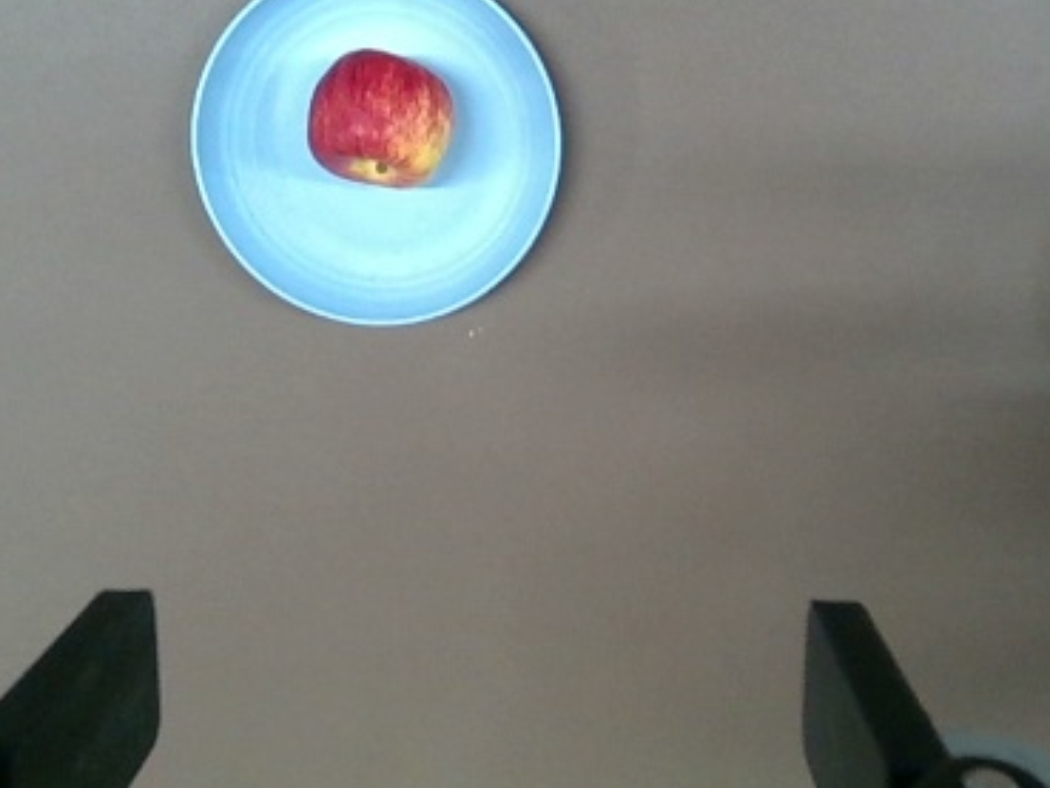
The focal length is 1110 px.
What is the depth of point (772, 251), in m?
0.628
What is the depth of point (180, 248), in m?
0.628
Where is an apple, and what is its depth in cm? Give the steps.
Location: (382, 112)
Endpoints: (310, 104), (453, 133)
Size in the image = sqrt((453 - 310)^2 + (133 - 104)^2) = 146 px
Physical size: about 7.1 cm
Depth = focal length * physical size / size in the image = 1110 * 7.1 / 146 = 54.0 cm
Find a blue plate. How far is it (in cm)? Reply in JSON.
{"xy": [499, 223], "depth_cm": 61.0}
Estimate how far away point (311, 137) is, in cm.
54.7
